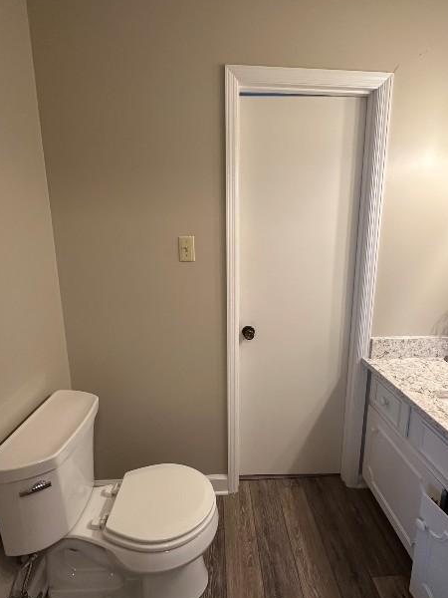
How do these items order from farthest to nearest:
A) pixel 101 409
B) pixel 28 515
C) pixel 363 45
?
pixel 101 409 → pixel 363 45 → pixel 28 515

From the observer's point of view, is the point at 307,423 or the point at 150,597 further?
the point at 307,423

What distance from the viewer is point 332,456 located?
1.79 m

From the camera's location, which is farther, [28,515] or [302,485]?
[302,485]

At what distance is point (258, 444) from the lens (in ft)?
5.79

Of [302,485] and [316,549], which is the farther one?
[302,485]

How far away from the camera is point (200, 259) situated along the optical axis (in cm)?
145

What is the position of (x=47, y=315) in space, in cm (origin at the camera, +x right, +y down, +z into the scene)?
(-75, 7, 136)

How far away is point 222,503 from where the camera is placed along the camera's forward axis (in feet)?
5.51

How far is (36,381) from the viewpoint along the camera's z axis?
4.19 feet

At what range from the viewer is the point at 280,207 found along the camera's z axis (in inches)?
58.2

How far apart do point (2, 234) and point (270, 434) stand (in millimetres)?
1561

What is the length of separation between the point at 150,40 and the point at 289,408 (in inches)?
72.3

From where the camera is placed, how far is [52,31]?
124cm

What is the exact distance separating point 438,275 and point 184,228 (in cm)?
127

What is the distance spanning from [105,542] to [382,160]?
188 centimetres

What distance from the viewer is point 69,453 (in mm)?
1095

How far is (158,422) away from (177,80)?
158cm

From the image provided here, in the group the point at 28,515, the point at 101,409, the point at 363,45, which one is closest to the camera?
the point at 28,515

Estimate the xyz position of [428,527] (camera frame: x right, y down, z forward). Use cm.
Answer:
(73, 81, 110)

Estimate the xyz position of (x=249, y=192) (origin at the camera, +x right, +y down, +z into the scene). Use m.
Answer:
(0.12, -0.51, 1.46)

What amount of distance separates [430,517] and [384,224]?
1190mm

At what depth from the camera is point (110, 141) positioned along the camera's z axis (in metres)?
1.33
